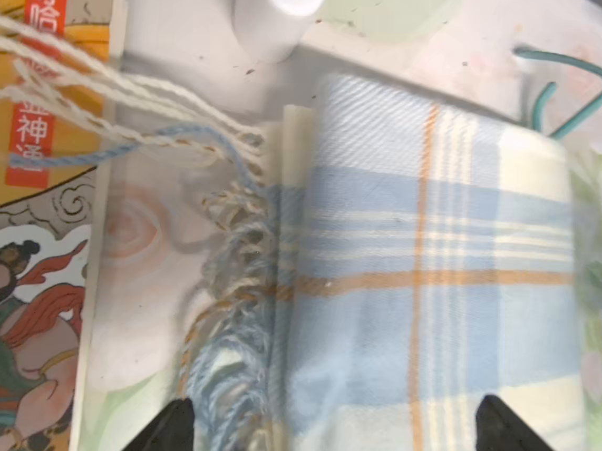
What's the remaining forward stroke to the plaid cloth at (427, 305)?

Estimated 2.6 in.

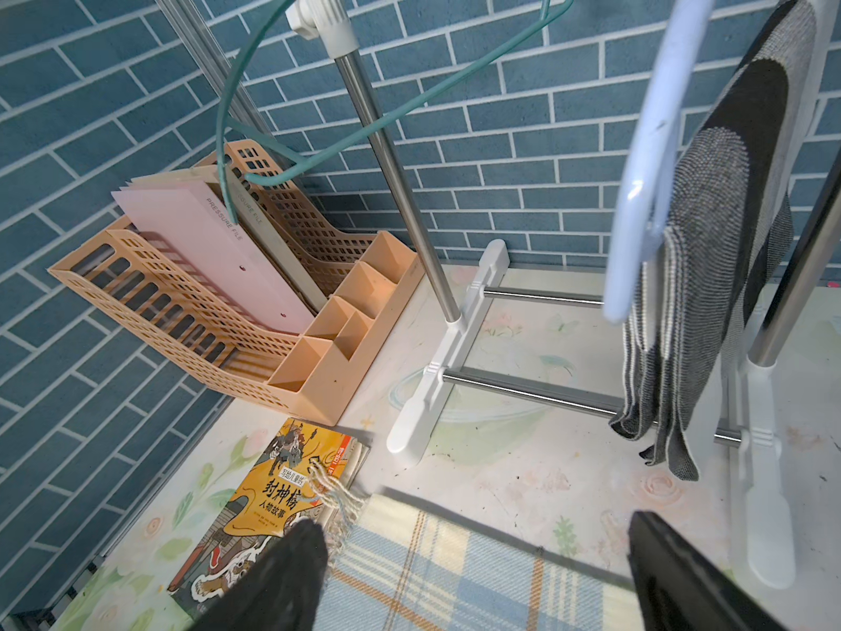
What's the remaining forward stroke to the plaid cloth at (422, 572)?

Estimated 6.2 in.

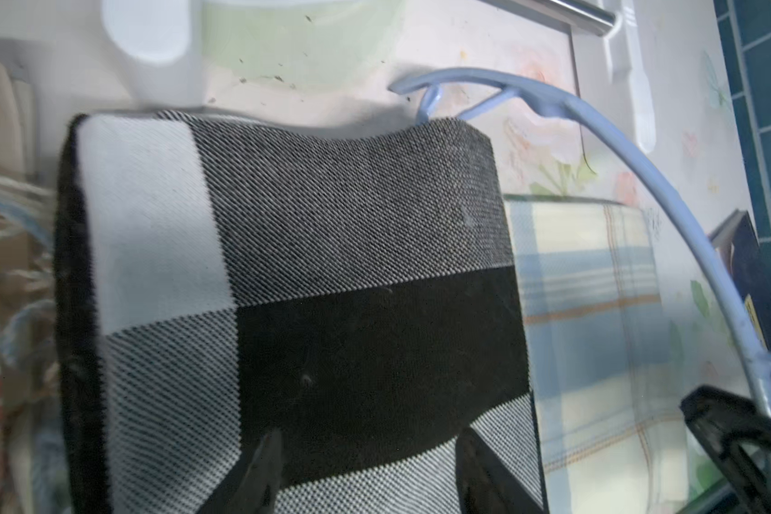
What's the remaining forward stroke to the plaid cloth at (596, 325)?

Estimated 5.5 in.

